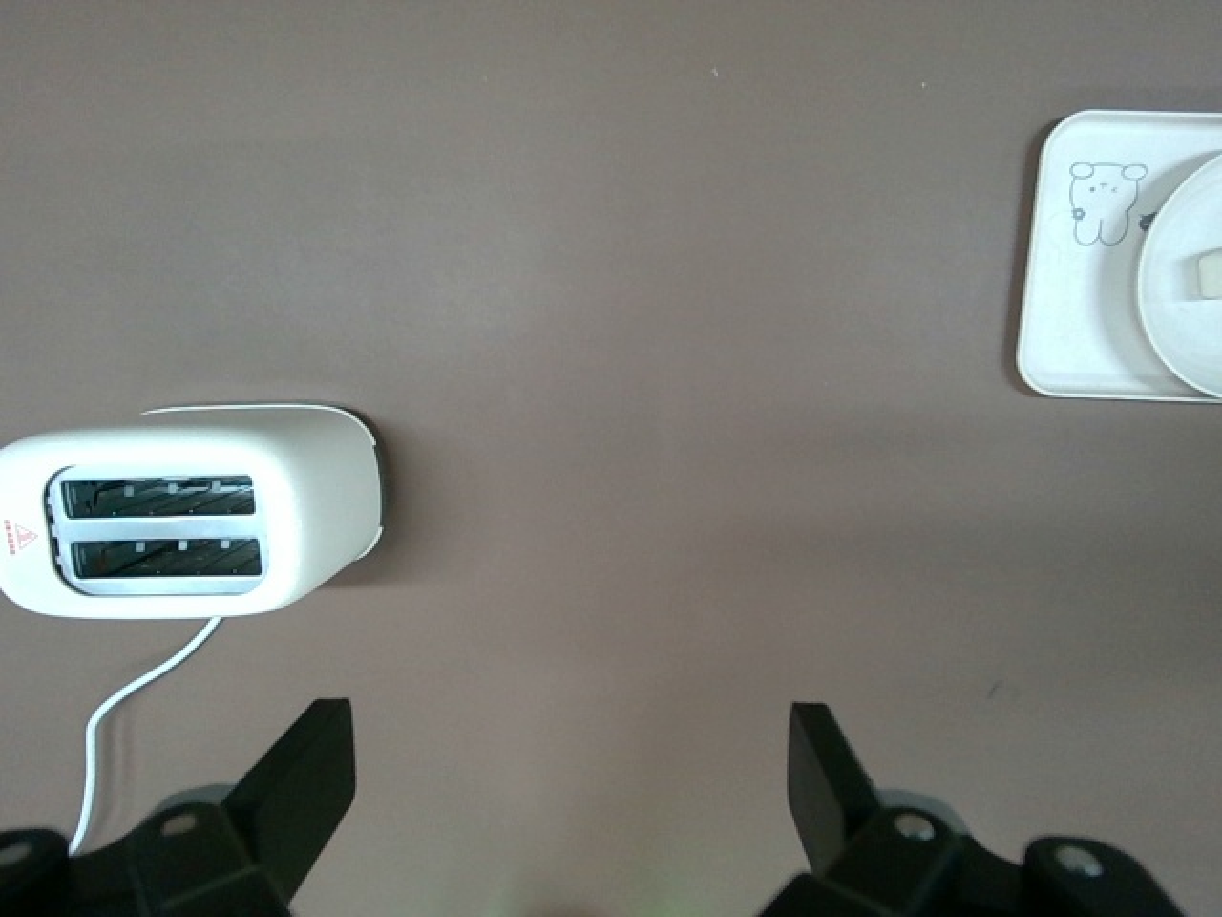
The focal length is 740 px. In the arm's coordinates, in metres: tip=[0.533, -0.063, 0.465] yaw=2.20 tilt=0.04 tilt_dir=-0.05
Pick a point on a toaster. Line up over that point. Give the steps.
Toaster: at (182, 520)
Where the gripper would land: (620, 473)
Gap right in the picture ≈ -0.294 m
Gap up in the picture ≈ -0.008 m
Picture right, in the arm's axes = (cos(yaw), sin(yaw)) = (cos(2.20), sin(2.20)) = (-0.589, 0.808)
Picture up, in the arm's axes = (-sin(yaw), cos(yaw)) = (-0.808, -0.589)
Move = gap right × picture right + gap up × picture up = -0.294 × (-0.589, 0.808) + (-0.008) × (-0.808, -0.589) = (0.180, -0.233) m
Target = tip + move = (0.533, -0.063) + (0.180, -0.233) = (0.713, -0.296) m
Length of the move = √(0.180² + (-0.233)²) = 0.294 m
Lined up before moving (within 0.02 m)? 0.294 ≥ 0.02, so no
